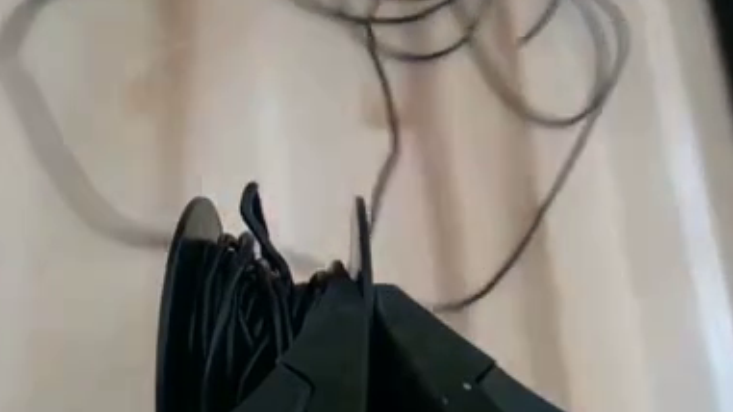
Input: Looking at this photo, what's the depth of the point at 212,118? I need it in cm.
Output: 24.2 cm
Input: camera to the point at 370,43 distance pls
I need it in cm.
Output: 28.1 cm
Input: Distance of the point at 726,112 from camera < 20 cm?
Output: No
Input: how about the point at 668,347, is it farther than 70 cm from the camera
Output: No
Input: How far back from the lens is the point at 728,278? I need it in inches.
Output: 13.1 in
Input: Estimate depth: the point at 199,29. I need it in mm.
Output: 249 mm
